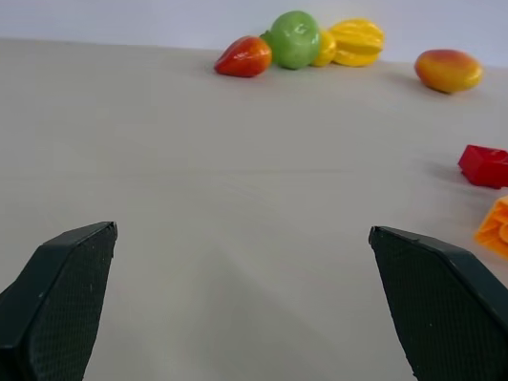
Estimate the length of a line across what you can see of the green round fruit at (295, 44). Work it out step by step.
True span ≈ 8.1 cm
Opposite edges: (283, 15), (305, 66)
Apparent span = √((305 - 283)² + (66 - 15)²) = 56 px
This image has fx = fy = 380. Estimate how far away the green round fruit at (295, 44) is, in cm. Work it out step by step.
Depth = focal length × true span / apparent span = 380 × 8.1 / 56 = 55.0 cm
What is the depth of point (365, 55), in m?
0.618
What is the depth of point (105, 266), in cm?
9.5
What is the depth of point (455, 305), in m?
0.067
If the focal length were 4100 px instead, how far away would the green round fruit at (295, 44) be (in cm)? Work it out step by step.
Depth = focal length × true span / apparent span = 4100 × 8.1 / 56 = 593.0 cm
